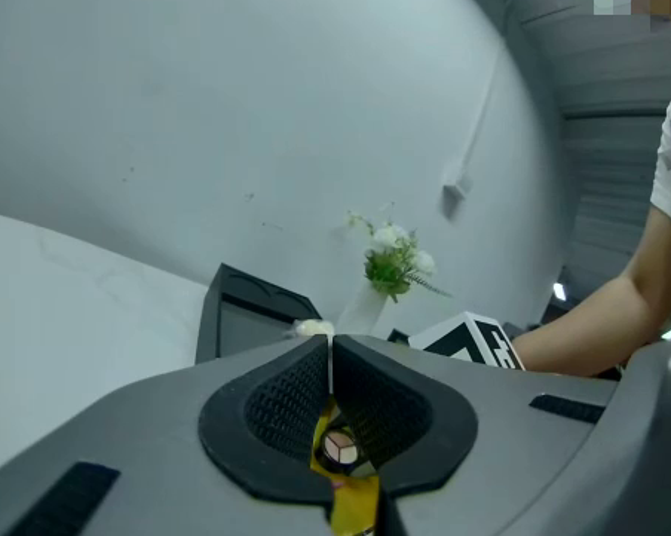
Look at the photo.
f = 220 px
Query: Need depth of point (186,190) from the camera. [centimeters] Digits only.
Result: 37.8
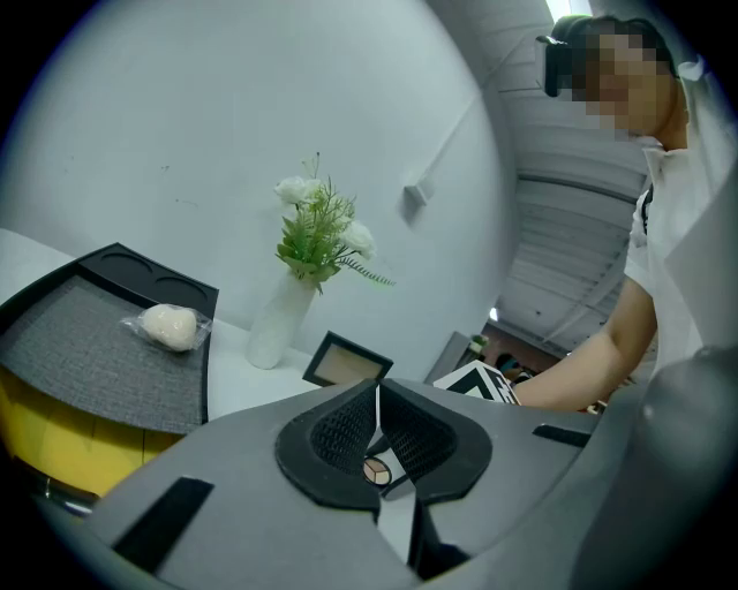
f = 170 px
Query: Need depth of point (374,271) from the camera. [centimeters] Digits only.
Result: 53.6
